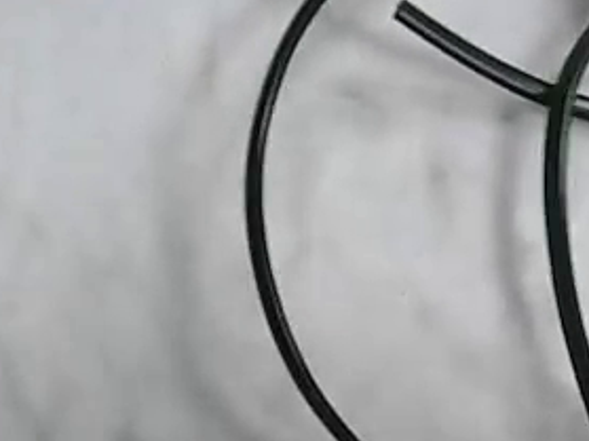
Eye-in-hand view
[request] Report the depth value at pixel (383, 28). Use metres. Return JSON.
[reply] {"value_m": 0.224}
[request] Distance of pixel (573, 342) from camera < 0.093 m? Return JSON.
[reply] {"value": false}
